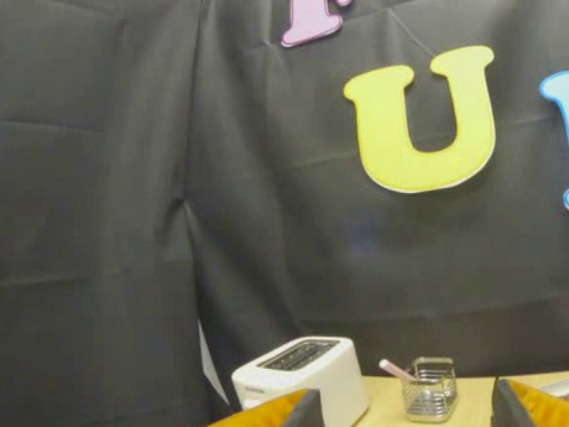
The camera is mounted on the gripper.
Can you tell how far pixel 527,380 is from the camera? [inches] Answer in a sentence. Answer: Looking through the camera, pixel 527,380 is about 23.7in away.
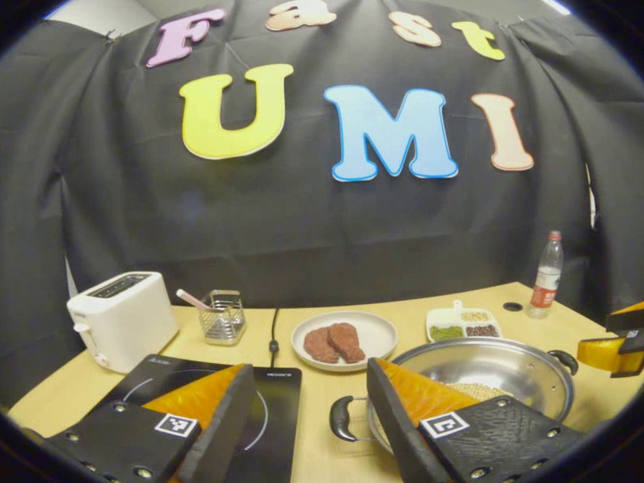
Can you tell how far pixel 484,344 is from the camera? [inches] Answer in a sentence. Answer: Looking through the camera, pixel 484,344 is about 12.3in away.
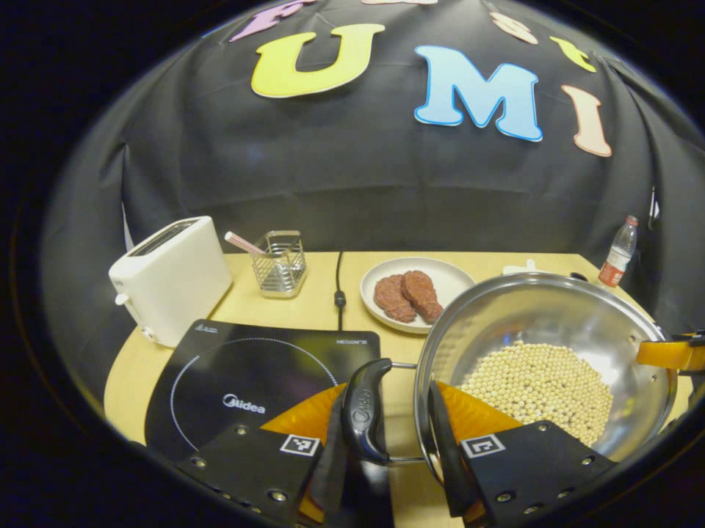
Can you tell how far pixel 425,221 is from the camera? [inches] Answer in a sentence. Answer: Looking through the camera, pixel 425,221 is about 22.9in away.
